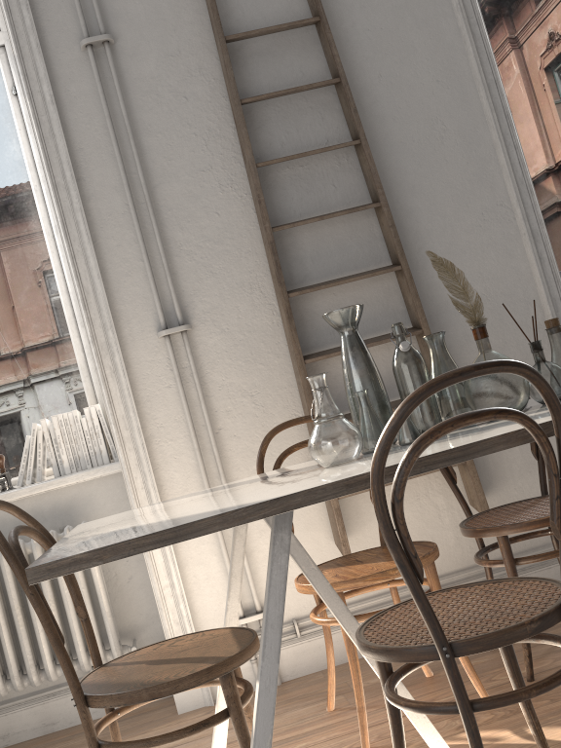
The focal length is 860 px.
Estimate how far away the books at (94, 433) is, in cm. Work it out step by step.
Endpoints: (85, 408), (103, 464)
Actual size: about 24.5 cm
Apparent size = sqrt((103 - 85)^2 + (464 - 408)^2) = 59 px
Depth = focal length * actual size / apparent size = 860 * 24.5 / 59 = 357.1 cm
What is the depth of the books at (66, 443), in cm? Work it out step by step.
Endpoints: (62, 413), (72, 473)
Actual size: about 24.7 cm
Apparent size = sqrt((72 - 62)^2 + (473 - 413)^2) = 61 px
Depth = focal length * actual size / apparent size = 860 * 24.7 / 61 = 348.2 cm
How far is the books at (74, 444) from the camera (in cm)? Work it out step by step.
Endpoints: (66, 412), (79, 470)
Actual size: about 24.5 cm
Apparent size = sqrt((79 - 66)^2 + (470 - 412)^2) = 59 px
Depth = focal length * actual size / apparent size = 860 * 24.5 / 59 = 357.1 cm
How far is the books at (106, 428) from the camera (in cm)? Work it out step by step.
Endpoints: (96, 404), (116, 460)
Actual size: about 24.7 cm
Apparent size = sqrt((116 - 96)^2 + (460 - 404)^2) = 59 px
Depth = focal length * actual size / apparent size = 860 * 24.7 / 59 = 360.0 cm
